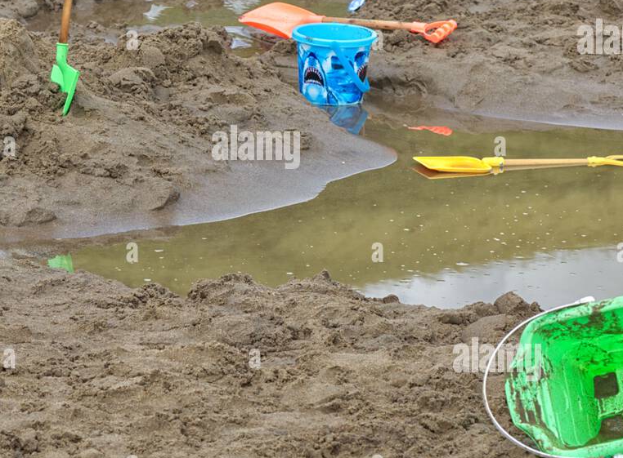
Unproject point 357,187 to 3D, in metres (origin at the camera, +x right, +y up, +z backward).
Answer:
(0.25, 0.22, -6.85)

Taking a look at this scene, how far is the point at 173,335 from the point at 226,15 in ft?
16.0

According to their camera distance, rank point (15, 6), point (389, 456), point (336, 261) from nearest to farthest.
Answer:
point (389, 456) → point (336, 261) → point (15, 6)

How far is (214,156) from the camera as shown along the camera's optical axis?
6811 millimetres

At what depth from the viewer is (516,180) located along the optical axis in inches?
277

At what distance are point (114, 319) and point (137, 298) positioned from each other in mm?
251

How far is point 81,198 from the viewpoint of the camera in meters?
6.24

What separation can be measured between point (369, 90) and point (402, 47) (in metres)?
0.55

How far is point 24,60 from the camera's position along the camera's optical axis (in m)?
6.78

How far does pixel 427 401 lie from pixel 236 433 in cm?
63

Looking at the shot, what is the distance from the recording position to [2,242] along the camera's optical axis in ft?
19.4

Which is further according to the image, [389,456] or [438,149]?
[438,149]

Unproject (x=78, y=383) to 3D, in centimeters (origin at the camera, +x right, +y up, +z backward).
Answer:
(-78, -52, -427)

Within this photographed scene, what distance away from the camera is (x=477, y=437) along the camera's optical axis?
394 centimetres

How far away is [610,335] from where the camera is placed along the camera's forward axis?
3.99 meters

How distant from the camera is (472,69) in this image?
8217 mm

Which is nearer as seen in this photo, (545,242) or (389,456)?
(389,456)

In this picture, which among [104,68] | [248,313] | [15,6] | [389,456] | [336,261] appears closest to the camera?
[389,456]

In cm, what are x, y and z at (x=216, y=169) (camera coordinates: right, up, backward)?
(-50, 31, -671)

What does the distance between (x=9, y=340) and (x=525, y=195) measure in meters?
3.22

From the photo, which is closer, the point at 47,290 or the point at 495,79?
the point at 47,290

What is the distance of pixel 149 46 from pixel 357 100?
1333 mm

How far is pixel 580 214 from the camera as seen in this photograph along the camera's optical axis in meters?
6.69
